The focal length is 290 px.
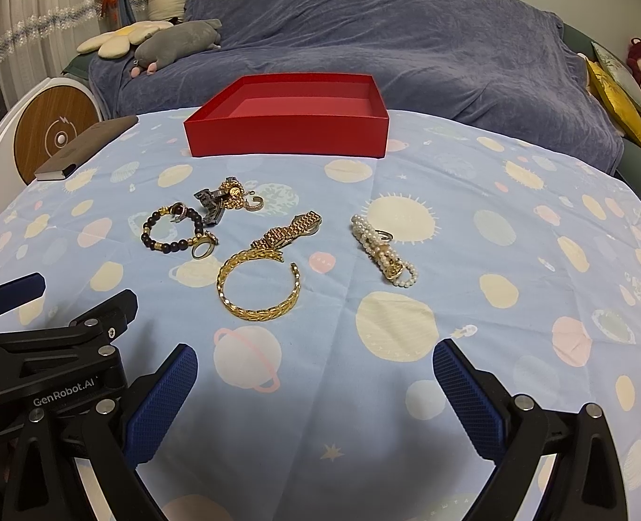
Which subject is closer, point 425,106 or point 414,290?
point 414,290

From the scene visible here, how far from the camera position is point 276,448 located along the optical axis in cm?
12.5

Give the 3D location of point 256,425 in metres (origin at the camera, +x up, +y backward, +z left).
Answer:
(-0.087, -0.133, 0.033)

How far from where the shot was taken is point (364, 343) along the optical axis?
0.167 m

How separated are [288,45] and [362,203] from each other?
3.667ft

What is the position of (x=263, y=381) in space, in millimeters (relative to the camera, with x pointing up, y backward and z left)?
(-68, -150, 32)

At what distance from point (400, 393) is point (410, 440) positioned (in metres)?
0.029

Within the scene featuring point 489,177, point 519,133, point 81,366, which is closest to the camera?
point 81,366

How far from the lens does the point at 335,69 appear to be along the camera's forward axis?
0.754m

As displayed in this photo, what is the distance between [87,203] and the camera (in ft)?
0.898

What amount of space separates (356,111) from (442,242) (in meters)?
0.297

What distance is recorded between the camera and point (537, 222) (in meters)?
0.247

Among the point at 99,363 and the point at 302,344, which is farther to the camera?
the point at 302,344

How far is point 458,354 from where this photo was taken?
0.097 meters

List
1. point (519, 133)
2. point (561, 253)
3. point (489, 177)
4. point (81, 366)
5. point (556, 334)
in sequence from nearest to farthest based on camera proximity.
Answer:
point (81, 366)
point (556, 334)
point (561, 253)
point (489, 177)
point (519, 133)

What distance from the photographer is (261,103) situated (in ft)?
1.494

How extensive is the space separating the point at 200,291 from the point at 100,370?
0.382 feet

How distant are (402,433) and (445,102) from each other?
89.4cm

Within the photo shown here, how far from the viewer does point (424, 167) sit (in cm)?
30.1

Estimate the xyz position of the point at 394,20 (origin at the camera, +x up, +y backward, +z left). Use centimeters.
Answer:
(100.4, -87.4, -31.9)

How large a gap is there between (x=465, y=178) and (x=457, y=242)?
114mm

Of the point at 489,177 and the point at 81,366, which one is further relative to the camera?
the point at 489,177

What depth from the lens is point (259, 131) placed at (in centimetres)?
29.9
